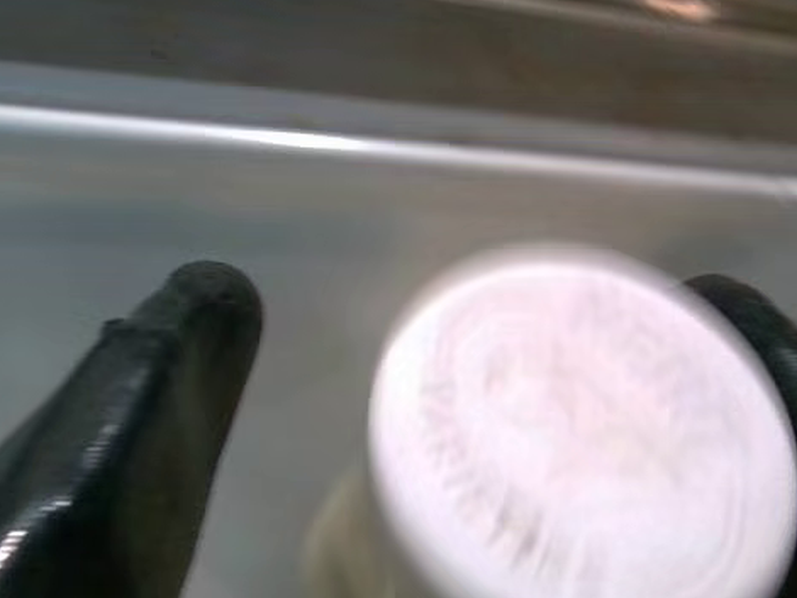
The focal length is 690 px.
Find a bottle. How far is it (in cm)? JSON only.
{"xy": [570, 503], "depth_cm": 6.3}
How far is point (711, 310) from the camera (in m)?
0.079
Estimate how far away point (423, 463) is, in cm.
6.4
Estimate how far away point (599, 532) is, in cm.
6.1
